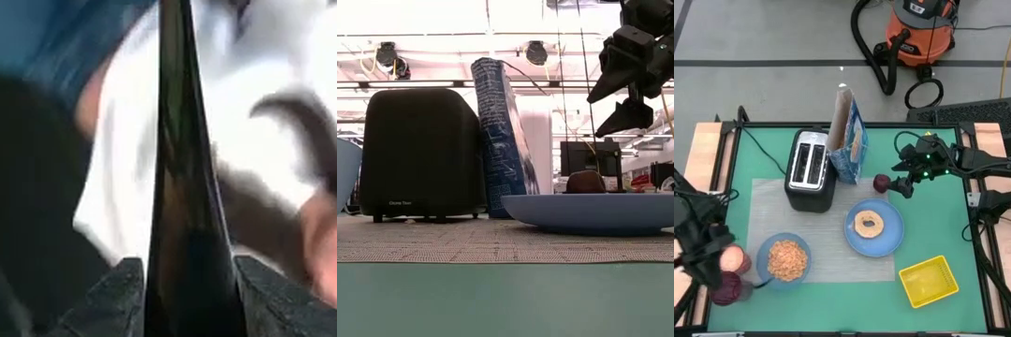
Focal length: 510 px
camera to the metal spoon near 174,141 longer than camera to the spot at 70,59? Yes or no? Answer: No
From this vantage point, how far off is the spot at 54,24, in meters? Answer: Approx. 0.775 meters
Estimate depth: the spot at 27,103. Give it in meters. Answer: Approx. 1.800 meters
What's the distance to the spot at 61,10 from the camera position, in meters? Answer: Approx. 0.769 meters
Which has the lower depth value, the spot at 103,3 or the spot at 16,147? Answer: The spot at 103,3
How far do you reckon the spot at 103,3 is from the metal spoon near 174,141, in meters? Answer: Approx. 0.700 meters
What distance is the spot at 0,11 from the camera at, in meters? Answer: Approx. 0.731 meters
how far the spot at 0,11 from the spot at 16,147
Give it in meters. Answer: Approx. 1.130 meters
